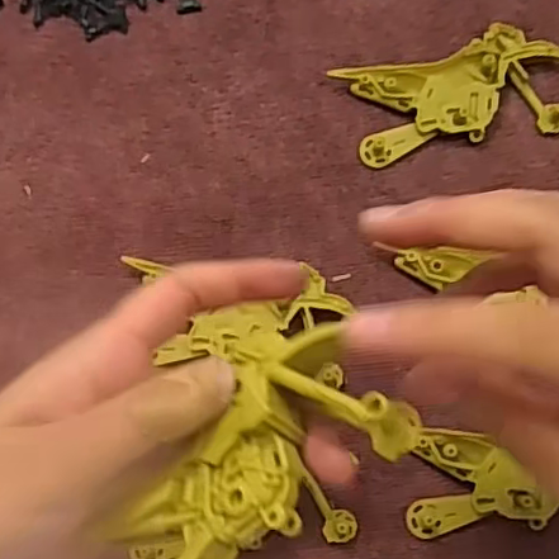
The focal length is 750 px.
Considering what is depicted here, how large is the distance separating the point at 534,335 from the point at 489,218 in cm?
3.8

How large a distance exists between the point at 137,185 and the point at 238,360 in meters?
0.18

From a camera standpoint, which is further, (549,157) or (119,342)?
(549,157)

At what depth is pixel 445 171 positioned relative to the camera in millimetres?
364

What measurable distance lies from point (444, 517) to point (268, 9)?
25.6cm

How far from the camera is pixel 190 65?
0.38 meters

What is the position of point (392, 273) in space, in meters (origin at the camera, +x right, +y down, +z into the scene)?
(0.051, -0.002, 0.350)

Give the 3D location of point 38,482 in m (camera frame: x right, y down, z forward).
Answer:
(-0.064, 0.054, 0.192)

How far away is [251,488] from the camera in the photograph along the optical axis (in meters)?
0.19

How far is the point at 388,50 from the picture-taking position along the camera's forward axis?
0.38 meters

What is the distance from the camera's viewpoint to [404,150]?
1.195 ft

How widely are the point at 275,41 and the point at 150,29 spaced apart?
0.06 metres

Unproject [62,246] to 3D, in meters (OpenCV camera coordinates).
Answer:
(-0.103, -0.015, 0.354)

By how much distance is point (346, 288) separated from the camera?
351 mm

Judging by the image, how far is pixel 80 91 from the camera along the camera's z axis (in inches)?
14.63

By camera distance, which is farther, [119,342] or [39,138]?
[39,138]

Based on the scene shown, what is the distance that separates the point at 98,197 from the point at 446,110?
16.8 cm

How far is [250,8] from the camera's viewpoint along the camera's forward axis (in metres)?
0.39

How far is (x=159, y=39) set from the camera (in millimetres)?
379

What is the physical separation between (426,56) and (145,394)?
252 millimetres

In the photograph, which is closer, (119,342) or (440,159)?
(119,342)
